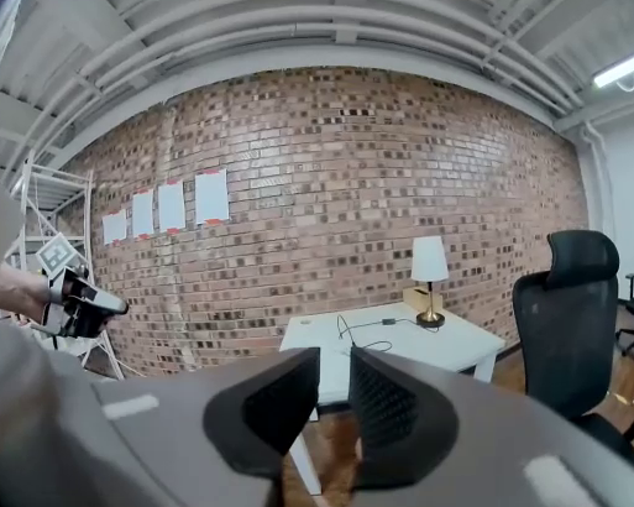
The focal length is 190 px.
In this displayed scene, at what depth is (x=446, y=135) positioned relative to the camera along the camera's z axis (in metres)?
0.986

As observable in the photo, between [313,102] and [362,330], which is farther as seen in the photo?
[313,102]

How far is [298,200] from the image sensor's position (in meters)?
1.011

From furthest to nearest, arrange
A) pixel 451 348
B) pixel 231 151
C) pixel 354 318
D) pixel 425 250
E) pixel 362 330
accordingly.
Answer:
pixel 231 151
pixel 354 318
pixel 362 330
pixel 425 250
pixel 451 348

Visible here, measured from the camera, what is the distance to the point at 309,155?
1.000 meters

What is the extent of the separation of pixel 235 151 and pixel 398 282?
124.1 centimetres

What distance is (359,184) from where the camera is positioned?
3.300 ft

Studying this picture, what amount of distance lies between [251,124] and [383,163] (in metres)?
0.835

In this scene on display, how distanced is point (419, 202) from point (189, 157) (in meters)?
1.453

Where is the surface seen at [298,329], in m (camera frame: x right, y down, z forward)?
(-0.094, 0.365, 0.864)

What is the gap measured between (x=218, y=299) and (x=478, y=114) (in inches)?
92.30

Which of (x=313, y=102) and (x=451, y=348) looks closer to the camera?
(x=451, y=348)

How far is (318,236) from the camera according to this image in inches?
40.11

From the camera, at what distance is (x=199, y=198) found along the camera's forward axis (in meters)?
1.009

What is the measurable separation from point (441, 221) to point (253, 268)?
3.830ft

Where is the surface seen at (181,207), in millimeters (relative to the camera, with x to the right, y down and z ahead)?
(-834, -281, 1011)

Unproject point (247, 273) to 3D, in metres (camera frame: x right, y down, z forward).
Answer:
(-0.390, 0.113, 1.028)

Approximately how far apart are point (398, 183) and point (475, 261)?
766 mm

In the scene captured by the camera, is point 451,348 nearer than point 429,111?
Yes

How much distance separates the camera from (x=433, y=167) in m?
0.997

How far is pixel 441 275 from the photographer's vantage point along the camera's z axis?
25.17 inches

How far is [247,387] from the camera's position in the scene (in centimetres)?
6.4

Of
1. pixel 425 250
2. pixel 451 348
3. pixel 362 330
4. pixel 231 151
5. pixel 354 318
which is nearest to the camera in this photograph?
pixel 451 348
